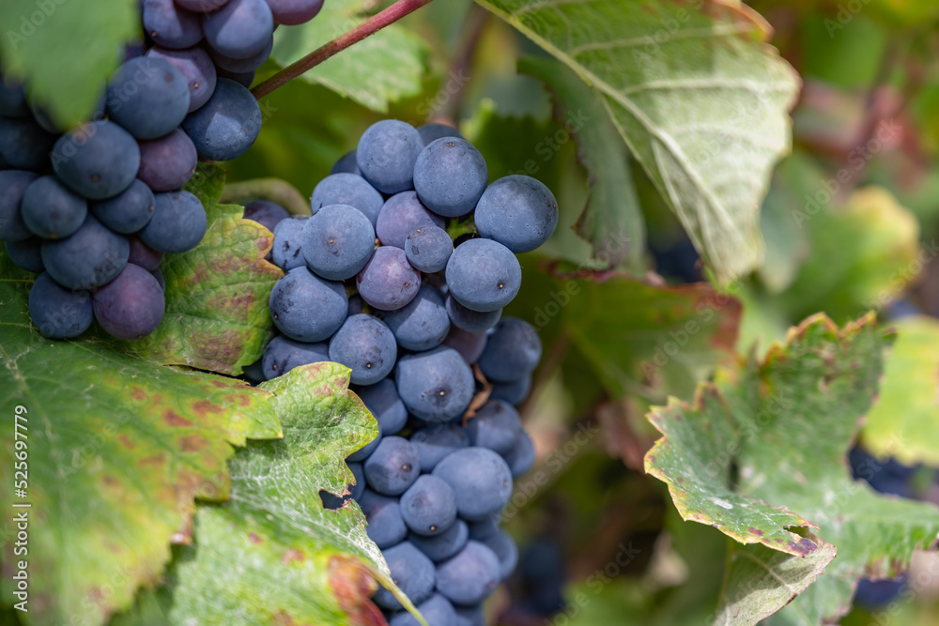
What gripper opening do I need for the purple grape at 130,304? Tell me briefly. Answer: roughly 1.3 cm
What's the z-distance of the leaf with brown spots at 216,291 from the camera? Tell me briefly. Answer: About 18.6 cm from the camera.
